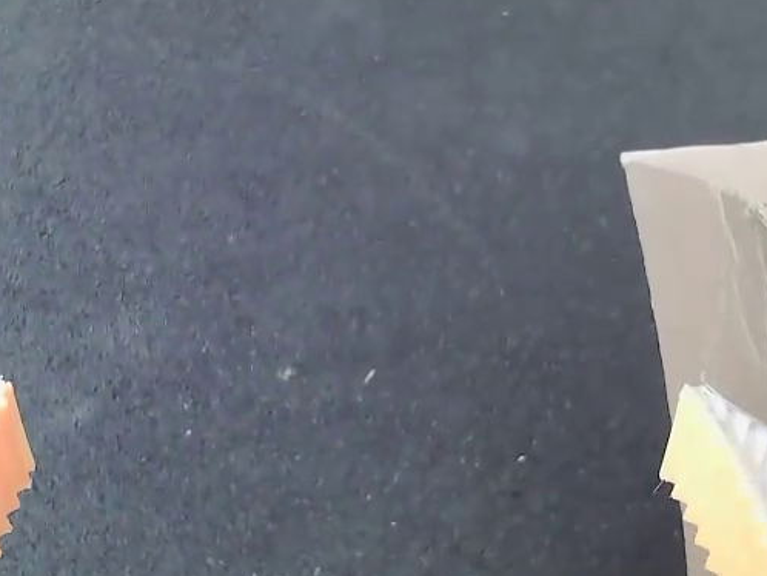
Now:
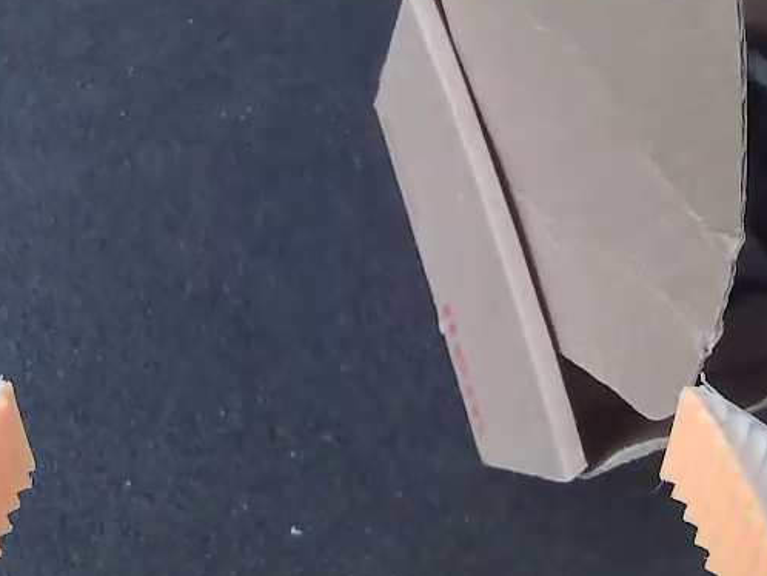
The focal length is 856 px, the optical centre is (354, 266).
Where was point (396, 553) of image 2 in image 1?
out of view
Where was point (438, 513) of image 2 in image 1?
out of view
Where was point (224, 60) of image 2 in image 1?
[422, 574]
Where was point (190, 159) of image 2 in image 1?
out of view
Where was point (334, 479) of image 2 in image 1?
out of view
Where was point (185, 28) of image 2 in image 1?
[382, 528]
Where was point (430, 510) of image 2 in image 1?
out of view
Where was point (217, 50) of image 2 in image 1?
[416, 561]
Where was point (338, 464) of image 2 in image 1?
out of view
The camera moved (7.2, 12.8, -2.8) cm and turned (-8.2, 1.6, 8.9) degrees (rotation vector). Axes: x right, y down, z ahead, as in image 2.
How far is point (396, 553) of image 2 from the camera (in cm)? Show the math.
In image 1: out of view, so can't triangulate
Depth ≈ 26.6 cm
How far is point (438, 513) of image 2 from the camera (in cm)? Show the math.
In image 1: out of view, so can't triangulate
Depth ≈ 26.9 cm
